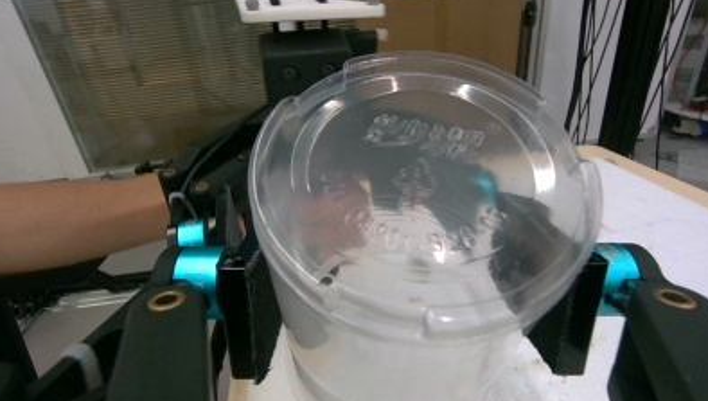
[INFO] estimated depth of point (230, 51): 1.85 m.
[INFO] real distance point (44, 130) to point (230, 51): 1.00 m.
[INFO] measured distance point (493, 15) to point (469, 49): 0.17 m.
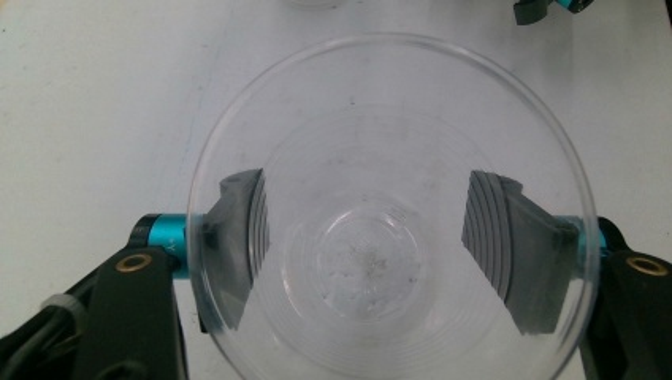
[INFO] estimated depth of point (604, 84): 0.21 m.
[INFO] real distance point (655, 46) to point (604, 84): 0.05 m.
[INFO] measured distance point (26, 269) to point (572, 105): 0.34 m.
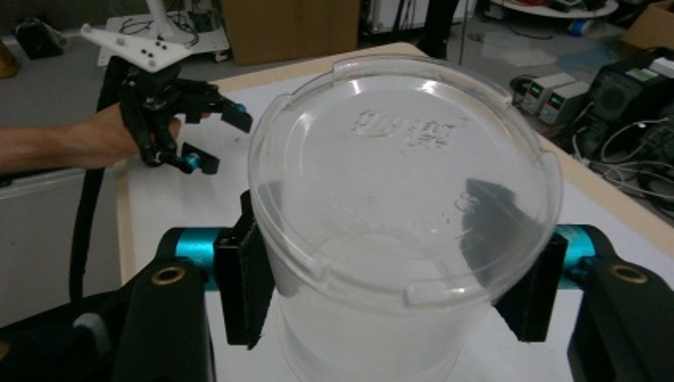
[INFO] estimated depth of point (649, 142): 1.37 m.
[INFO] real distance point (107, 252) to point (574, 16): 2.88 m.
[INFO] measured distance point (92, 19) to point (148, 121): 1.94 m.
